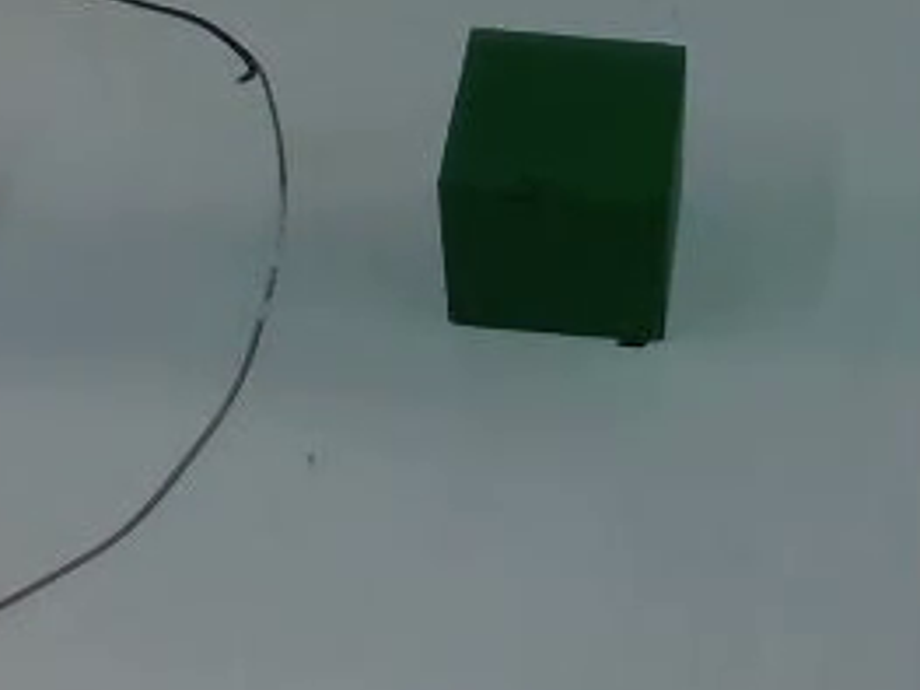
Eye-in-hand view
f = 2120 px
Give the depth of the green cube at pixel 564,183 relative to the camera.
Somewhere near 44.9 cm.
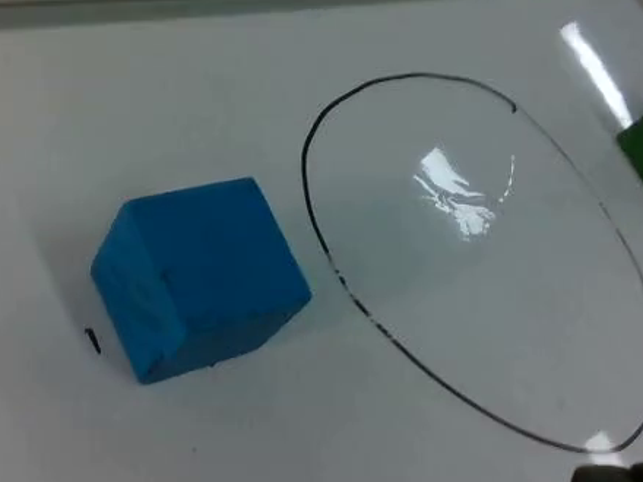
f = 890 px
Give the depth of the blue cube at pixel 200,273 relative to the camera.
Somewhere near 28.1 cm.
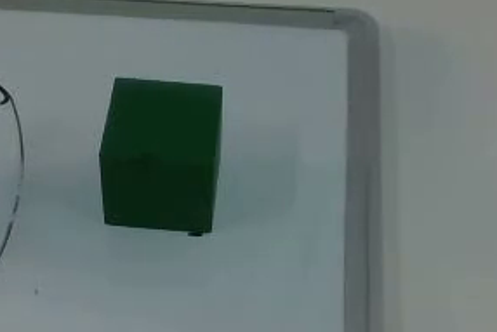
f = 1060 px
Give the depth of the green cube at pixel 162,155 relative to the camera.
Somewhere near 44.9 cm.
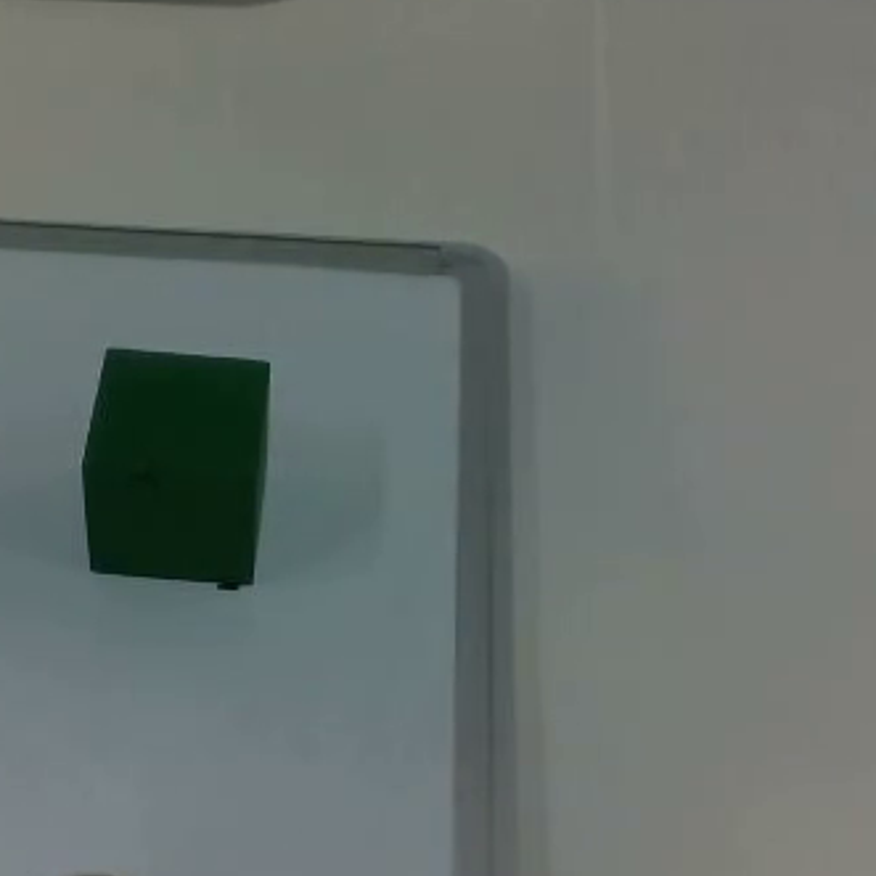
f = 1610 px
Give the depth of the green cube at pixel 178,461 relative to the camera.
Somewhere near 44.9 cm.
